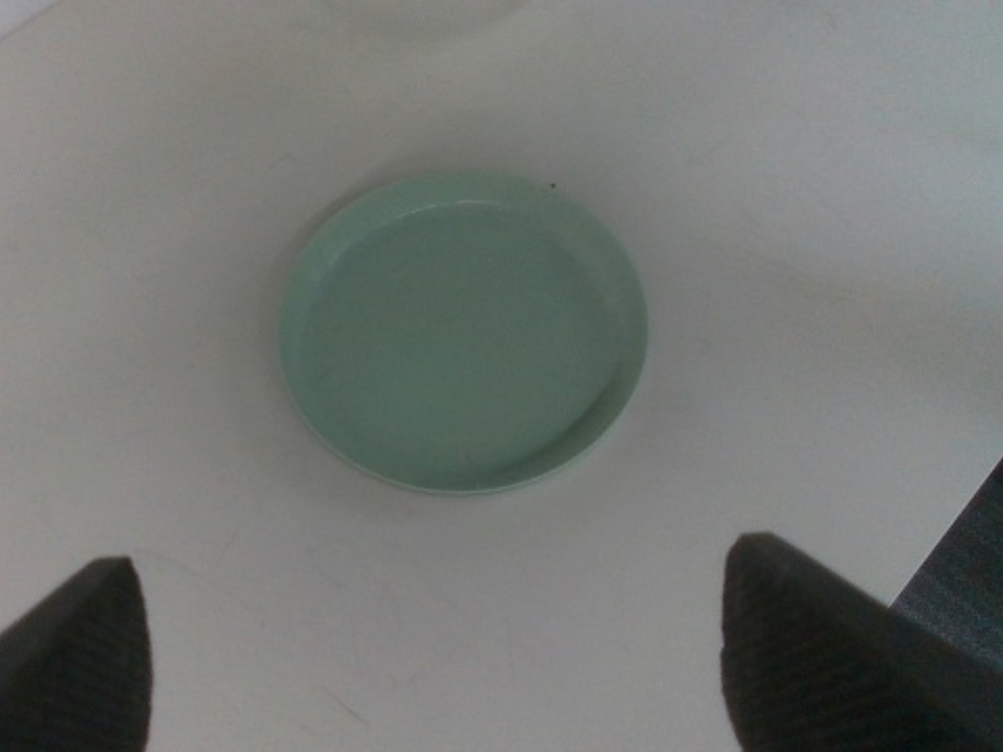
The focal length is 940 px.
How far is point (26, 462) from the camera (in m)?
0.487
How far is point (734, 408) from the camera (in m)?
0.476
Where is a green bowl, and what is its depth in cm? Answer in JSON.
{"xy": [467, 333], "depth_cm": 50.6}
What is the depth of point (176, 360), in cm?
51.4
